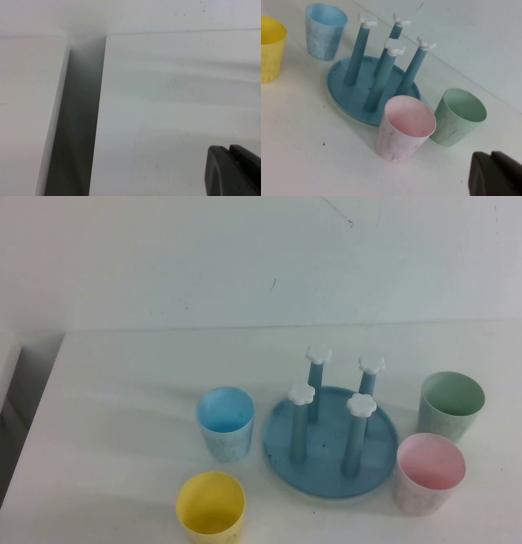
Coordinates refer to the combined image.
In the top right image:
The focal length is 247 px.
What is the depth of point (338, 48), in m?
0.543
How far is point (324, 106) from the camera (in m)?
0.419
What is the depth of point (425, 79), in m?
0.578
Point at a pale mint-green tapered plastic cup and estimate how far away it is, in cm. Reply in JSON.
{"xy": [458, 117], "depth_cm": 38.0}
